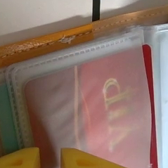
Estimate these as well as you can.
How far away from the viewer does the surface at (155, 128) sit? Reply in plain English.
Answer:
The camera is separated from the surface at (155, 128) by 0.128 m.
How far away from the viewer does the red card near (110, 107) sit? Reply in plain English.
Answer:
The camera is separated from the red card near (110, 107) by 0.107 m.
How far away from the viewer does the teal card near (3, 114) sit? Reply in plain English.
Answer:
The camera is separated from the teal card near (3, 114) by 0.085 m.
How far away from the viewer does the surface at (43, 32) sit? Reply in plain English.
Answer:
The camera is separated from the surface at (43, 32) by 0.094 m.
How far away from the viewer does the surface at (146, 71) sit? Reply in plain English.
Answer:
The camera is separated from the surface at (146, 71) by 0.115 m.
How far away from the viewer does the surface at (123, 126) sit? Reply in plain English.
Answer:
The camera is separated from the surface at (123, 126) by 0.114 m.
